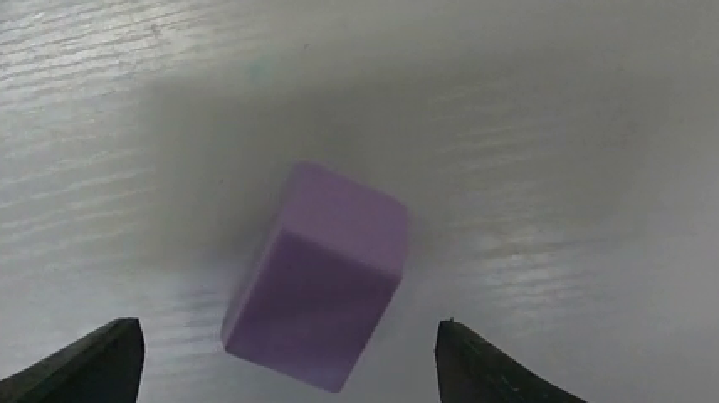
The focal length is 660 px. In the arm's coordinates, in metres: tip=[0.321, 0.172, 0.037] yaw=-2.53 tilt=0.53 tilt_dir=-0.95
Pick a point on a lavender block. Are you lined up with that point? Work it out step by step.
Lavender block: pixel (320, 276)
Where the gripper would land: (286, 337)
Error right in the image: about 0.007 m
Error up in the image: about 0.016 m
Image right, in the arm's axes = (cos(yaw), sin(yaw)) = (cos(-2.53), sin(-2.53)) = (-0.819, -0.574)
Image up, in the arm's axes = (-sin(yaw), cos(yaw)) = (0.574, -0.819)
Move = error right * image right + error up * image up = 0.007 * (-0.819, -0.574) + 0.016 * (0.574, -0.819) = (0.003, -0.017) m
New position = tip + move = (0.321, 0.172) + (0.003, -0.017) = (0.324, 0.155) m
Distance to move = sqrt(0.003^2 + (-0.017)^2) = 0.017 m
Lined up (within 0.02 m)? 0.017 < 0.02, so yes
